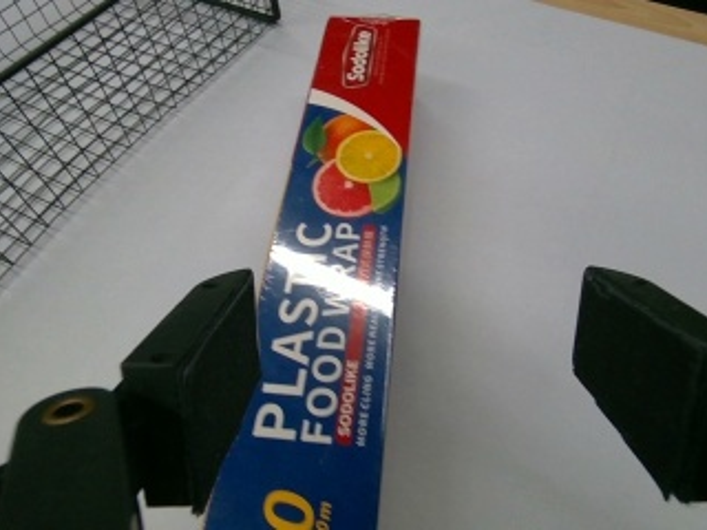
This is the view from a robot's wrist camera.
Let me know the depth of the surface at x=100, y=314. Approx. 24.2 centimetres
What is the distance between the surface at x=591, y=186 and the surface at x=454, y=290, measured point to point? Approx. 10.6 centimetres
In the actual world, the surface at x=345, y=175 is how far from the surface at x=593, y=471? Approx. 16.1 centimetres
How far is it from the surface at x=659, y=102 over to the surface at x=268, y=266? Approx. 27.6 centimetres
